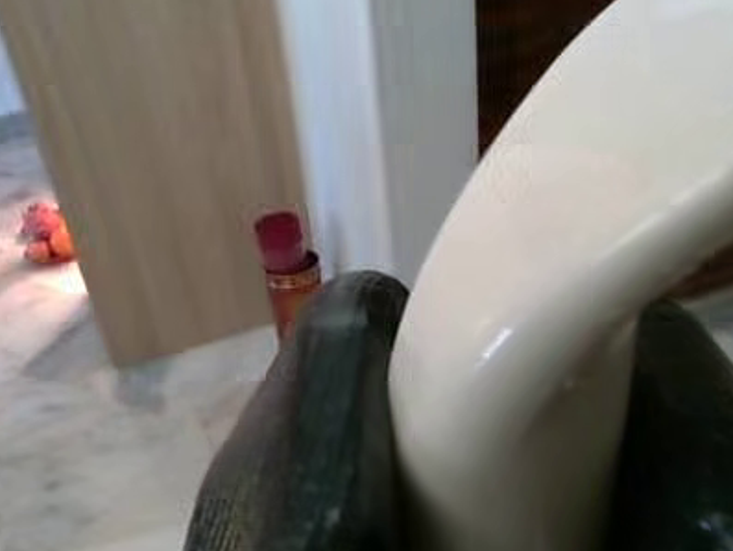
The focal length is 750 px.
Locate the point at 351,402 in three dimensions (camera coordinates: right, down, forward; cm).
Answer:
(-0.1, 1.0, 6.0)

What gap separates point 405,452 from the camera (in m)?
0.06

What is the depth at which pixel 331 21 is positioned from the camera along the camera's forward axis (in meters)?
1.04

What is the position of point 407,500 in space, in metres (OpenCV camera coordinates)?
(0.003, 0.019, 0.062)

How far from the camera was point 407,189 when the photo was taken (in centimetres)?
103.5

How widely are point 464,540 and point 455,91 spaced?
97.1cm

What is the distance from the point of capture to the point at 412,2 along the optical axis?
924mm

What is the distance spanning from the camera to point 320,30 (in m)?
1.10

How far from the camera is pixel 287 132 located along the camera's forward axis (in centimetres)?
141.1

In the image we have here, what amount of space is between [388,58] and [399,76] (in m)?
0.03

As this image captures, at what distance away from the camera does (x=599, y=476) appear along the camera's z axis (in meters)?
0.06

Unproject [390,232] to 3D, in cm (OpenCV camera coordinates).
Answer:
(3.4, -6.2, 106.4)

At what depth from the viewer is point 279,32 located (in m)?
1.32

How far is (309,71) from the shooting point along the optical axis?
121.5 centimetres
